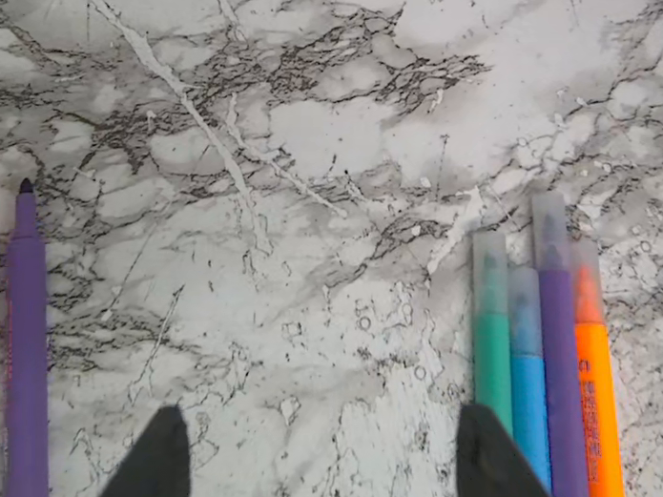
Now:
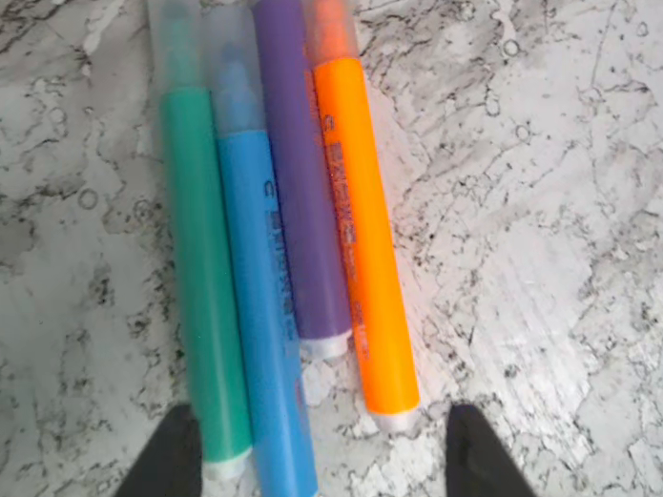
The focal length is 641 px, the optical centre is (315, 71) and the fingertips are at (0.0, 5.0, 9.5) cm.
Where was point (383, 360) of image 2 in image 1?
out of view
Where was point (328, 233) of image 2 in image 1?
[580, 445]
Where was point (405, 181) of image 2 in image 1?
[624, 423]
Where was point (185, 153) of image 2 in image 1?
[495, 360]
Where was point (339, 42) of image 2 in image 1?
[593, 311]
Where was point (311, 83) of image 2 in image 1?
[575, 335]
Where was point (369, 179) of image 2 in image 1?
[609, 414]
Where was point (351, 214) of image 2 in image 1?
[596, 435]
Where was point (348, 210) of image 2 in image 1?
[594, 432]
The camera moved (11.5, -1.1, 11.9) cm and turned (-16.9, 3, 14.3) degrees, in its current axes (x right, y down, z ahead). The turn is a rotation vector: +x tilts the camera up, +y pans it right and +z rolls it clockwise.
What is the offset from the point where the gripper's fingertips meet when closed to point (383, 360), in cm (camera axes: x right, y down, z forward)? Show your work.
Match in image 1: out of view, so can't triangulate
Estimated depth ≈ 17.6 cm
Right of the camera ≈ 1.9 cm
Down from the camera ≈ 7.4 cm
Offset = (right, down, depth) - fingertips = (1.9, 7.4, 17.6) - (0.0, 5.0, 9.5) = (1.9, 2.4, 8.1) cm
Between the fingers? no
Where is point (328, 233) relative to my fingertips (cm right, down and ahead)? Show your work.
Match in image 1: (580, 445)
Lens distortion: small
With the camera's turn undone = (580, 445) rotated by (16.9, -3, -14.3) degrees = (570, 159)
Shift in x = 570 - 328 = 242 px
Pixels from centre = 570 - 315 = 255 px
Depth = (focal length * move right - pixels from centre * move ahead) / shift = (641 * 11.5 - 255 * 11.9) / 242 = (7371.5 - 3034.5) / 242 = 4337 / 242 = 17.9 cm
Right of the camera ≈ 0.4 cm
Down from the camera ≈ 4.2 cm
Offset = (right, down, depth) - fingertips = (0.4, 4.2, 17.9) - (0.0, 5.0, 9.5) = (0.4, -0.8, 8.4) cm
Between the fingers? no
